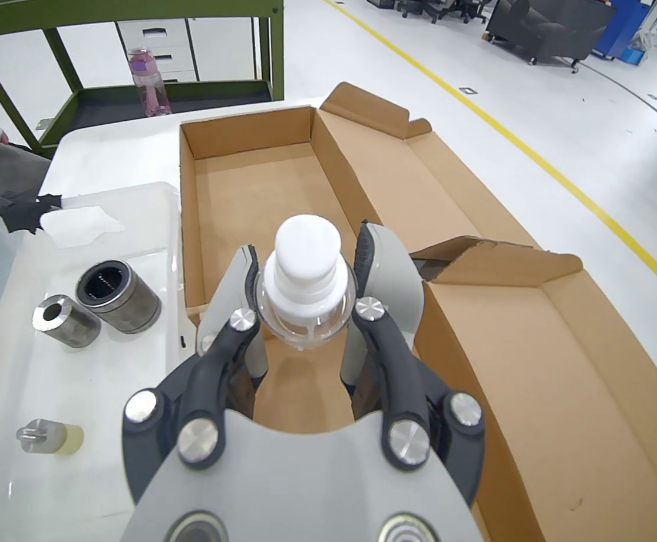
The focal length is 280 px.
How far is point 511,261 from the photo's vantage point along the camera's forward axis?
303mm

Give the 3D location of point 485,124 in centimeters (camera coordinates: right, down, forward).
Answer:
(105.9, -99.0, 182.4)

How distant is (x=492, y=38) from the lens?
9.743 feet

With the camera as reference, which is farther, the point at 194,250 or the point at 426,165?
the point at 426,165

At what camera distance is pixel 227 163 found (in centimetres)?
44.8

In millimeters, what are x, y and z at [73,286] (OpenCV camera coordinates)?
(-311, 20, 321)

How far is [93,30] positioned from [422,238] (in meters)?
3.935

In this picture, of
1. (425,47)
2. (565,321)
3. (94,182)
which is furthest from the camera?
(425,47)

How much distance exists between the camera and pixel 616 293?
116.0cm

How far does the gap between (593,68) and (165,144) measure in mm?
4804

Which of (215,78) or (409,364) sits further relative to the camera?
(215,78)

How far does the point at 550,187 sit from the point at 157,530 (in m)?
1.984

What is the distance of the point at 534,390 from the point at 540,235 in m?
1.325

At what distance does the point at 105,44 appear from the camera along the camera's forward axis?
7.032 feet

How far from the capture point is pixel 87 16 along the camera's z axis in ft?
1.485

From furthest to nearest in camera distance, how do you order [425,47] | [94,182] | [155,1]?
[425,47]
[155,1]
[94,182]

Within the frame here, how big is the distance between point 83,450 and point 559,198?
196.8 cm

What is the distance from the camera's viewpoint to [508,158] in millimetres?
1613

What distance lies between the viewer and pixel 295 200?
41.4 cm

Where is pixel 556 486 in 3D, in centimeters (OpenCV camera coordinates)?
(16.9, 16.1, 20.8)

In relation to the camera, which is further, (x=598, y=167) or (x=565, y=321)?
(x=598, y=167)

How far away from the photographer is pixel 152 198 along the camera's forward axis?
290mm

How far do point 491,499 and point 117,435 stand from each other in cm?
32.6
